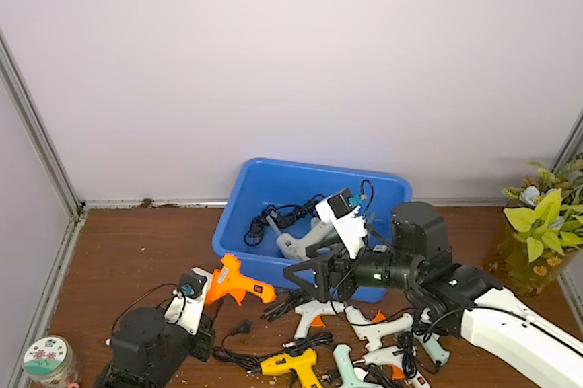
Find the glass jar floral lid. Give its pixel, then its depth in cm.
(50, 360), 88.1 cm
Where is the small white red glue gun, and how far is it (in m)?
(392, 358), 0.941 m
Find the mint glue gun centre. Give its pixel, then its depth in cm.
(349, 378), 91.3 cm
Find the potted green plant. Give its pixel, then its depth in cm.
(563, 214), 95.5 cm
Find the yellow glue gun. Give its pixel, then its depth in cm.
(303, 362), 94.2 cm
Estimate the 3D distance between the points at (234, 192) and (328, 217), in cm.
46.4
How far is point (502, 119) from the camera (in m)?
1.074
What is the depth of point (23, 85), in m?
1.010
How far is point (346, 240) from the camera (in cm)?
68.0
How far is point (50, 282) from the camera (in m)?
1.163
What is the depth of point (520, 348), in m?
0.520
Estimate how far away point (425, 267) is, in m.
0.607
